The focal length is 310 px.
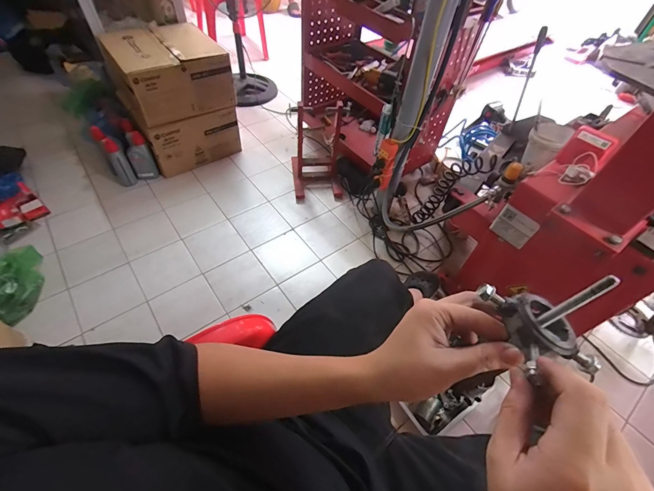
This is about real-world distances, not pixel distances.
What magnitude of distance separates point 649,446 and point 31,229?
91.22 inches

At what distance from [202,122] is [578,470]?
163.2 centimetres

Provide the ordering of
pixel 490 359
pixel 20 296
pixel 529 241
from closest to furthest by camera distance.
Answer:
pixel 490 359 < pixel 529 241 < pixel 20 296

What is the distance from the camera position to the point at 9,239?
124.8 cm

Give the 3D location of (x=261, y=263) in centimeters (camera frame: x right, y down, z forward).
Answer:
(-25.8, 7.1, 124.1)

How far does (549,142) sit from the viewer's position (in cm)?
98.9

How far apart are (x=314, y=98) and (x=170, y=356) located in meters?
1.771

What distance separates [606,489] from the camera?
145 millimetres

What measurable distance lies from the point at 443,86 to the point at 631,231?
853mm

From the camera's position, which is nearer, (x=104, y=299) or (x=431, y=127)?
(x=104, y=299)

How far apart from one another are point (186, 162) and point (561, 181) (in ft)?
4.934

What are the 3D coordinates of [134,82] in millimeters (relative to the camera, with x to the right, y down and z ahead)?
(-725, -613, 1185)

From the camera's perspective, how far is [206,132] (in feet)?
4.925

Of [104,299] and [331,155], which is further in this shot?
[331,155]

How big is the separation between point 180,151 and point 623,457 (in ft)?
5.449

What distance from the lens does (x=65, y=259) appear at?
48.21 inches

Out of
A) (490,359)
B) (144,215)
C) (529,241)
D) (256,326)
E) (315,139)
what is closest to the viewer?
(490,359)

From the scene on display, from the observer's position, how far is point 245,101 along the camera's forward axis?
2093mm

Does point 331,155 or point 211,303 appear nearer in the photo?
point 211,303

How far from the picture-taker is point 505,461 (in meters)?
0.185

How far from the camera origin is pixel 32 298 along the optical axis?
3.512 ft

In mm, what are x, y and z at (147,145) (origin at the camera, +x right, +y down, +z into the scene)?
(-795, -442, 1393)

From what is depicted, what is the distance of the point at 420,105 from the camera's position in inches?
40.27
